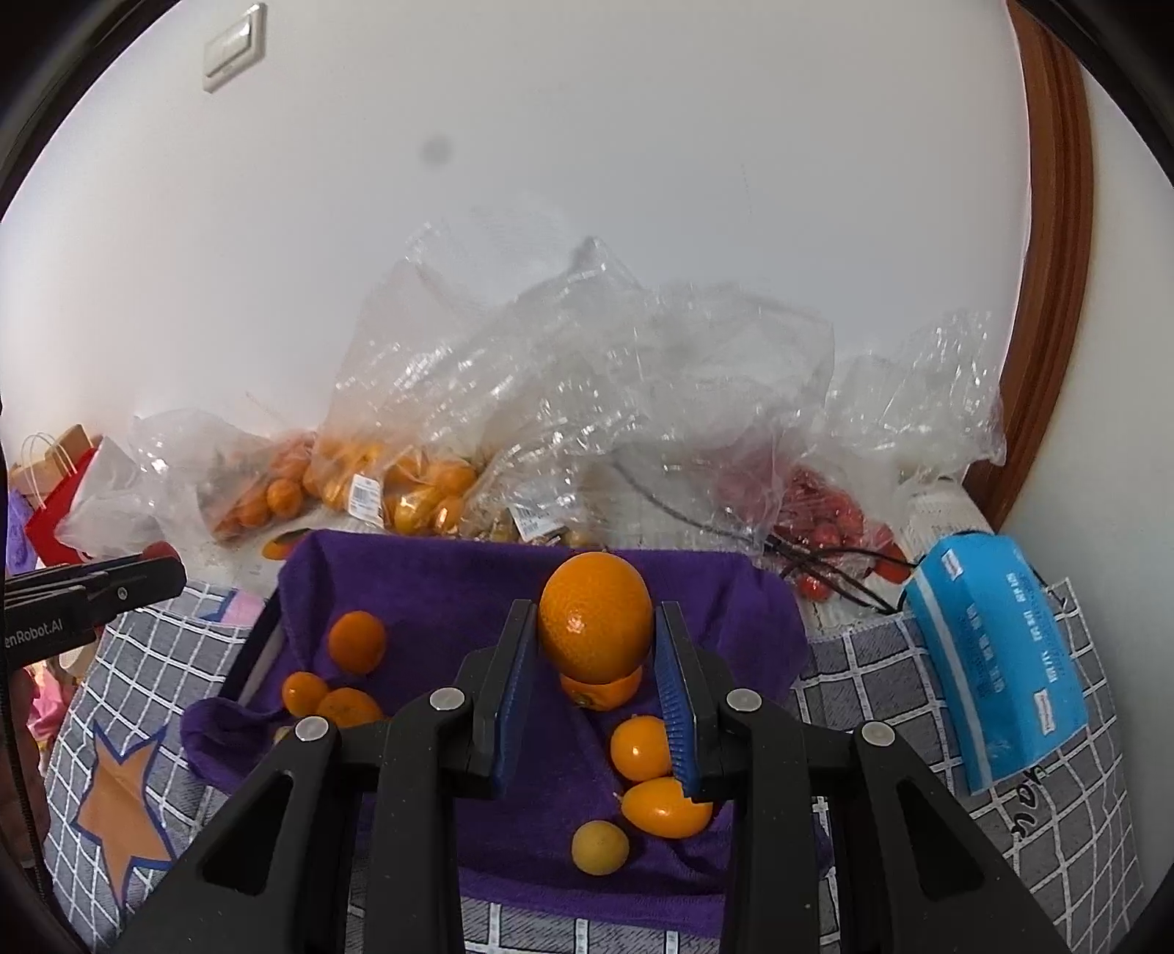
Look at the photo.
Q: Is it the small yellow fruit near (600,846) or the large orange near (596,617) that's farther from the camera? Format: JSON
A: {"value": "small yellow fruit"}
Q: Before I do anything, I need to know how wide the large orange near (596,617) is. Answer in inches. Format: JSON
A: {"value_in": 1.1}
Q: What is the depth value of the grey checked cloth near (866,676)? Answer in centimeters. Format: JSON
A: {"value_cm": 22.4}
